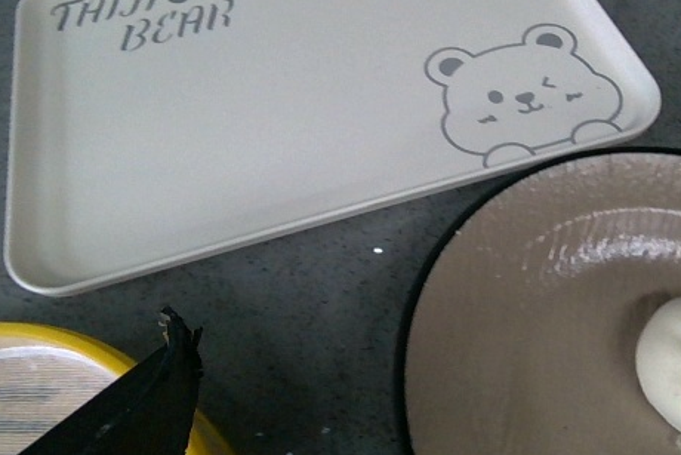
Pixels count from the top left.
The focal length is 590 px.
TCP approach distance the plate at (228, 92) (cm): 29
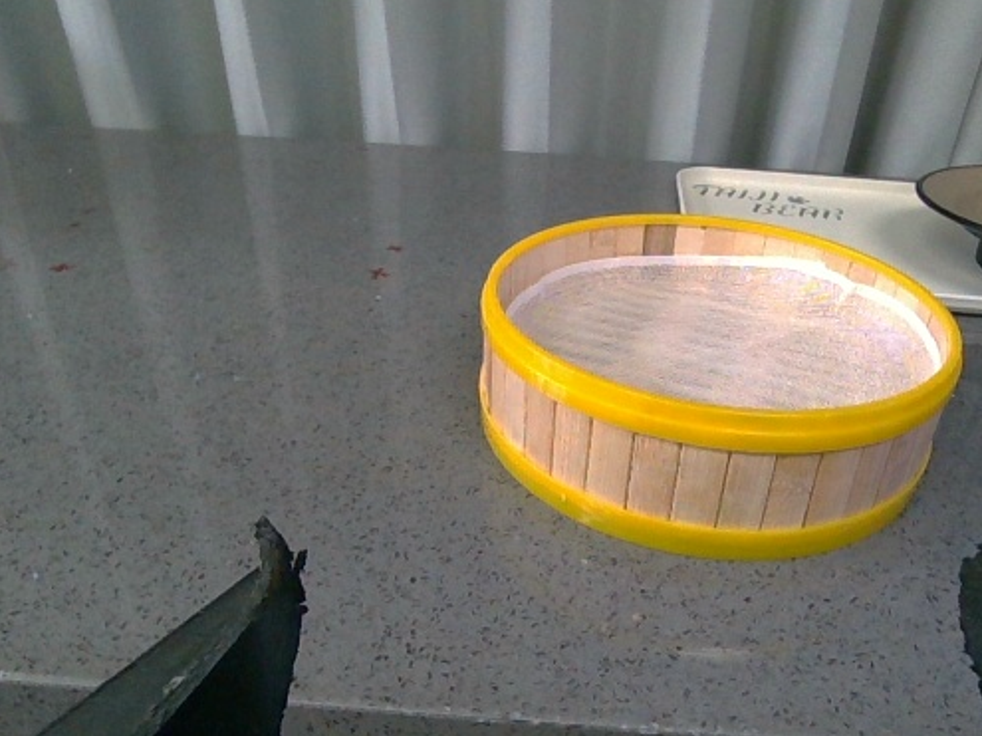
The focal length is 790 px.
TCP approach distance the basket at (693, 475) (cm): 17
